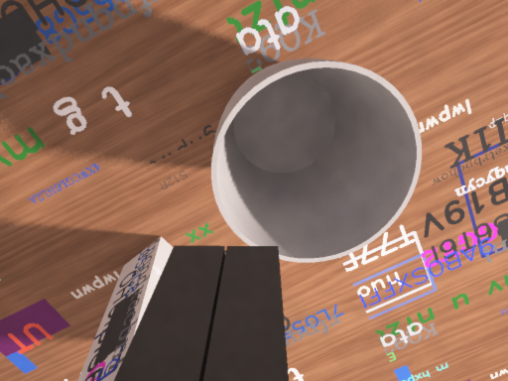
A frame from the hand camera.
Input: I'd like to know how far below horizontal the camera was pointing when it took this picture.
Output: about 66°
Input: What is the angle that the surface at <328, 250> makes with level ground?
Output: about 88°
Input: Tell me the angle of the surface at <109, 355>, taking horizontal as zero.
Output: about 90°
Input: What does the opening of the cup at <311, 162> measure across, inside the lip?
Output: about 3.0 inches
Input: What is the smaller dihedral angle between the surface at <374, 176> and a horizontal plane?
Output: about 86°
